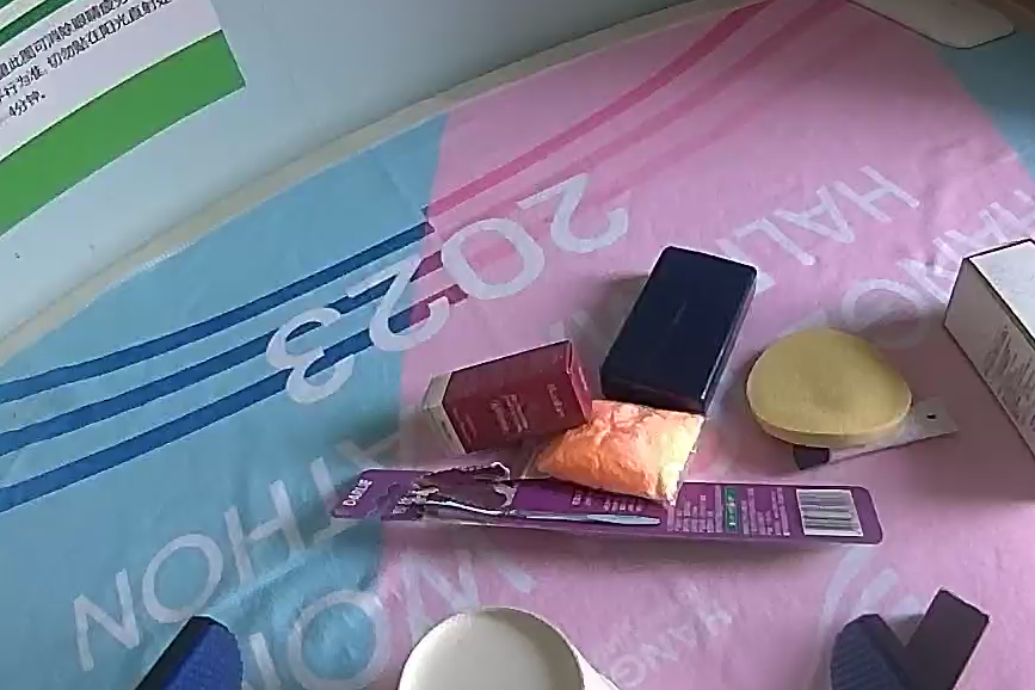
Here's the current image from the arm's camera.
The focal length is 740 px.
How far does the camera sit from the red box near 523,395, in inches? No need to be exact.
Around 12 inches.

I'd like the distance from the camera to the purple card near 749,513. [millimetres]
Around 283 millimetres.

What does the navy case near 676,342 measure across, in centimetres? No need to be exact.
Around 5 centimetres.

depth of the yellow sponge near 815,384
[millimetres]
Around 312 millimetres.

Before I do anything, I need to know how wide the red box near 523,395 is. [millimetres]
Around 37 millimetres.

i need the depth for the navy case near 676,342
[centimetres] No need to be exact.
Around 33 centimetres.

